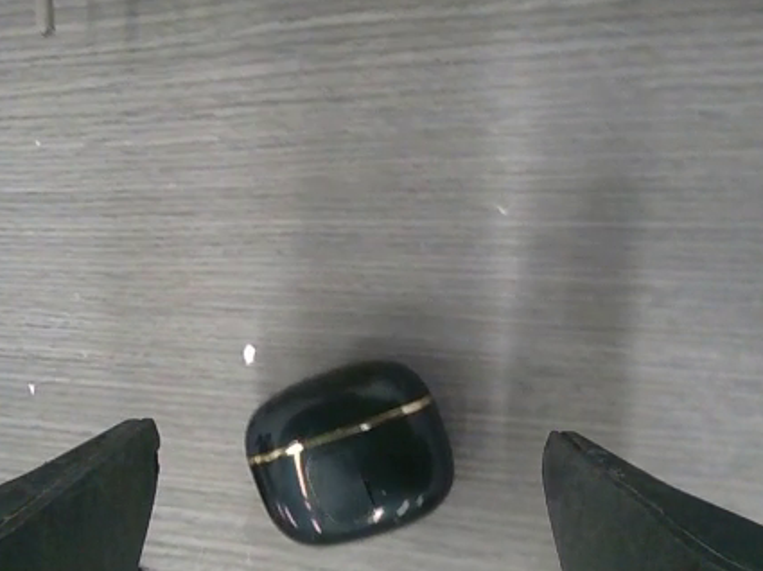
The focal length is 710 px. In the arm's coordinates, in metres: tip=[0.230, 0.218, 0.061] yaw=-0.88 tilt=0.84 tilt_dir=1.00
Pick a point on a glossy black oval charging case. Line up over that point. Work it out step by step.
Glossy black oval charging case: pixel (350, 456)
Going straight down, the gripper lands at: (379, 432)
Gap right in the image ≈ -0.007 m
Gap up in the image ≈ -0.007 m
Image right, in the arm's axes = (cos(yaw), sin(yaw)) = (cos(-0.88), sin(-0.88)) = (0.637, -0.771)
Image up, in the arm's axes = (-sin(yaw), cos(yaw)) = (0.771, 0.637)
Move = gap right × image right + gap up × image up = -0.007 × (0.637, -0.771) + (-0.007) × (0.771, 0.637) = (-0.010, 0.001) m
New position = tip + move = (0.230, 0.218) + (-0.010, 0.001) = (0.220, 0.219) m
Length of the move = √((-0.010)² + 0.001²) = 0.010 m
Lined up to begin with (within 0.02 m)? 0.010 < 0.02, so yes
